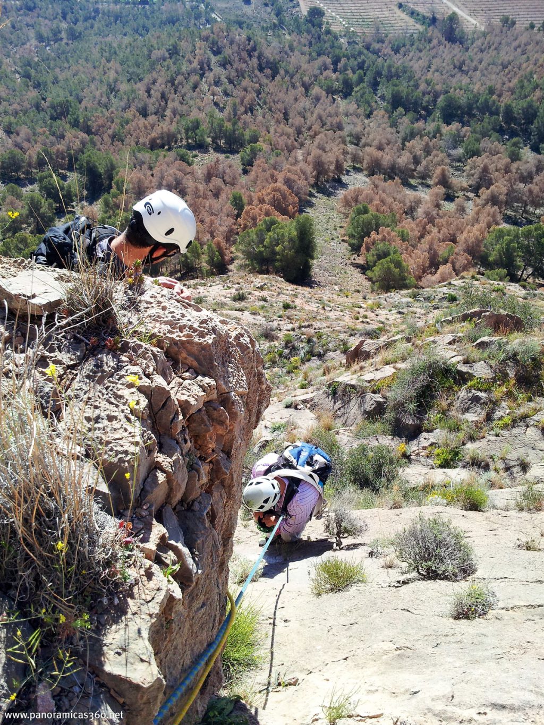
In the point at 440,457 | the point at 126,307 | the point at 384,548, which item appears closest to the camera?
the point at 126,307

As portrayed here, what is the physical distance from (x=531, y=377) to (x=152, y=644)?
29.4 feet

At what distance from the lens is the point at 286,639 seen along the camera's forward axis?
3.77 meters

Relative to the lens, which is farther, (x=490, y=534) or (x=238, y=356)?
(x=490, y=534)

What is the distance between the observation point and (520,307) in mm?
13281

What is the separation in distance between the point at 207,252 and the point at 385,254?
13038 millimetres

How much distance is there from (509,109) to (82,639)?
92.5 metres

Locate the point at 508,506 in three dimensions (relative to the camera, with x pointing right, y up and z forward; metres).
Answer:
(2.75, -1.68, 5.95)

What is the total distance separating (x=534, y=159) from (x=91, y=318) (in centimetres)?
6918

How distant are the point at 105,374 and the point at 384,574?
334cm

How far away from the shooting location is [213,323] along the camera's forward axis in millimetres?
2883

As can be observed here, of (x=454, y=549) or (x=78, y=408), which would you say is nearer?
(x=78, y=408)

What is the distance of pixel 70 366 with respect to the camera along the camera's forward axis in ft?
7.16

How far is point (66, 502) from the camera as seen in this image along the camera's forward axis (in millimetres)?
1646

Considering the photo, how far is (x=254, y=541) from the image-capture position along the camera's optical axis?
6.21 meters

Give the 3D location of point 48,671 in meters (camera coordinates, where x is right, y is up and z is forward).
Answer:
(-0.65, -0.90, 1.49)

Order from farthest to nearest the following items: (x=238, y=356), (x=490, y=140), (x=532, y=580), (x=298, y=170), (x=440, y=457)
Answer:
(x=490, y=140) → (x=298, y=170) → (x=440, y=457) → (x=532, y=580) → (x=238, y=356)

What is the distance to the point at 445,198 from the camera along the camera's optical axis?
5541 cm

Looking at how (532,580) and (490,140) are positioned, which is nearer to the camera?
(532,580)

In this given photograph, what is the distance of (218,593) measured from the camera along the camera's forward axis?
108 inches

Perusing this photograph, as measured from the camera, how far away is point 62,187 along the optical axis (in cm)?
4334

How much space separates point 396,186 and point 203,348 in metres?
55.5

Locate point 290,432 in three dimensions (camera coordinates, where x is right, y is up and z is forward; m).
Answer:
(0.38, -1.41, 10.35)
